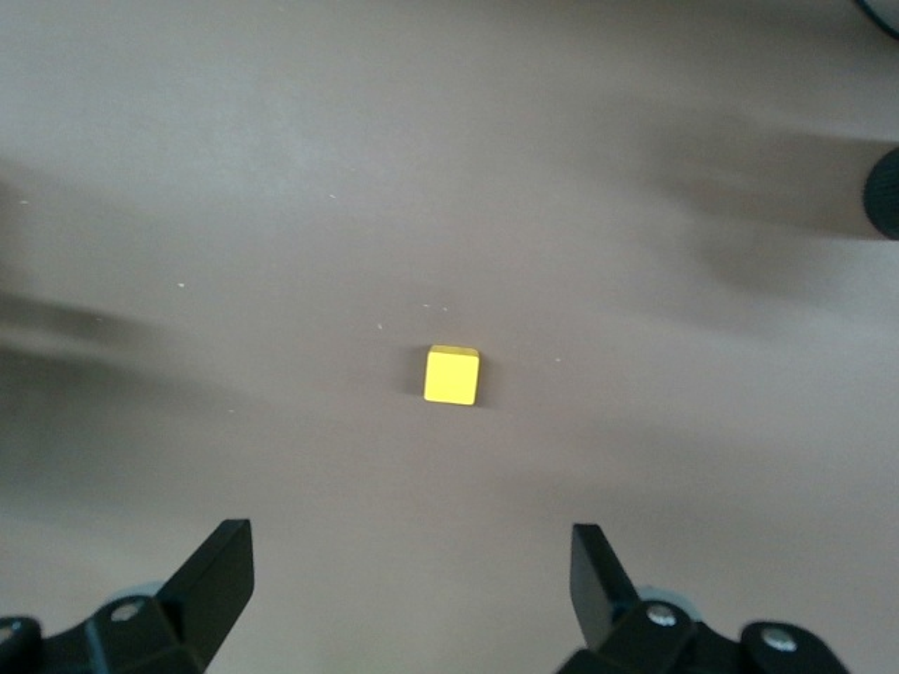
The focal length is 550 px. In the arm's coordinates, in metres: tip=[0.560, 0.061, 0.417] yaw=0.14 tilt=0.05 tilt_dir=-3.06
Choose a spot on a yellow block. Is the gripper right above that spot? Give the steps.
Yellow block: at (451, 378)
Going straight down, the gripper lands at: (456, 356)
Error right in the image ≈ -0.005 m
Error up in the image ≈ -0.022 m
Image right, in the arm's axes = (cos(yaw), sin(yaw)) = (cos(0.14), sin(0.14)) = (0.990, 0.140)
Image up, in the arm's axes = (-sin(yaw), cos(yaw)) = (-0.140, 0.990)
Move = error right × image right + error up × image up = -0.005 × (0.990, 0.140) + (-0.022) × (-0.140, 0.990) = (-0.002, -0.022) m
Goal = tip + move = (0.560, 0.061) + (-0.002, -0.022) = (0.558, 0.039) m
Length of the move = √((-0.002)² + (-0.022)²) = 0.022 m
Lined up (within 0.02 m)? 0.022 ≥ 0.02, so no
